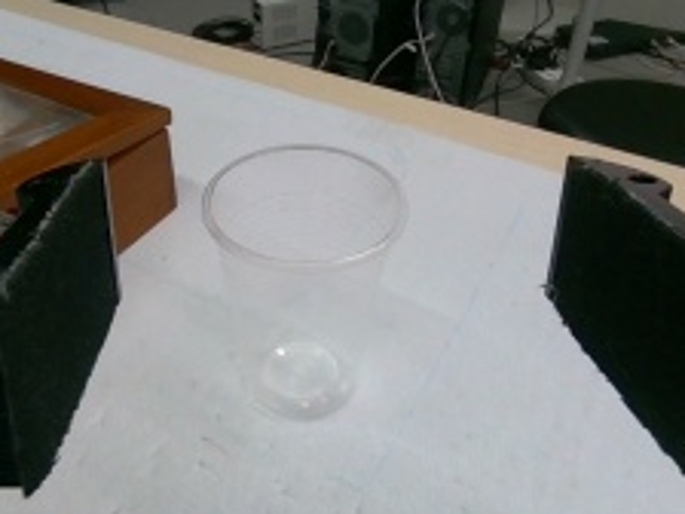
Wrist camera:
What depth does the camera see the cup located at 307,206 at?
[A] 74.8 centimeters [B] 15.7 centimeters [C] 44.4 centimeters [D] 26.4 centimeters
D
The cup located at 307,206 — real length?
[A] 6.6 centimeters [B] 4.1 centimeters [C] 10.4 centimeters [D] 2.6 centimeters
C
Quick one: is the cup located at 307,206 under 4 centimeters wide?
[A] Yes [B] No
B
